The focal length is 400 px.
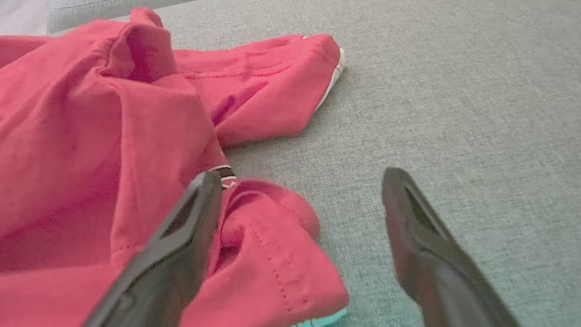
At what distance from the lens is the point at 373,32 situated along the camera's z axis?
276 millimetres

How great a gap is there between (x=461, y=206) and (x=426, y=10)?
187 millimetres

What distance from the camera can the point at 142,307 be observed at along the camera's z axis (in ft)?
0.228

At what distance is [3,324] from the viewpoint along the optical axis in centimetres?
14.4

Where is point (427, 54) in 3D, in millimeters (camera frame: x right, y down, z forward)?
(86, -68, 246)

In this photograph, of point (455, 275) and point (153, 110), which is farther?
point (153, 110)

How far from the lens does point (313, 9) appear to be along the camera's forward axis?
0.322 meters

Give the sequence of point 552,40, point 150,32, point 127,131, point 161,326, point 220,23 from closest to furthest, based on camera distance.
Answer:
point 161,326
point 127,131
point 150,32
point 552,40
point 220,23

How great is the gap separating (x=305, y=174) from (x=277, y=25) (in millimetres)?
161

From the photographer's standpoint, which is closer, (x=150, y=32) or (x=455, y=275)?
(x=455, y=275)

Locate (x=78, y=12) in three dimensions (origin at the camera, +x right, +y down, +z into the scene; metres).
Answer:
(-0.317, -0.225, 0.589)

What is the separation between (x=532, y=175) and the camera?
0.173 meters

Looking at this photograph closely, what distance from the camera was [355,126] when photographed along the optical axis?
208 mm

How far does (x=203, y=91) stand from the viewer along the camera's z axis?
219mm

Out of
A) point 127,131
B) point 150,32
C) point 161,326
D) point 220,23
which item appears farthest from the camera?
point 220,23

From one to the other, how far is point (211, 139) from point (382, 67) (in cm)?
12.8

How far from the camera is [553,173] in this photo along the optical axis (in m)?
0.172

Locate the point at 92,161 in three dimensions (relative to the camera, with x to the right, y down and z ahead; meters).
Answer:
(-0.074, -0.001, 0.150)

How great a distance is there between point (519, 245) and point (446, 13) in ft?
0.644

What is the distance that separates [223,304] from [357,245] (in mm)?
62

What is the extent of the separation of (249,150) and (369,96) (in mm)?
74

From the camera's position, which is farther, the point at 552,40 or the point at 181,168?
the point at 552,40

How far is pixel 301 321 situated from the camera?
4.80 inches
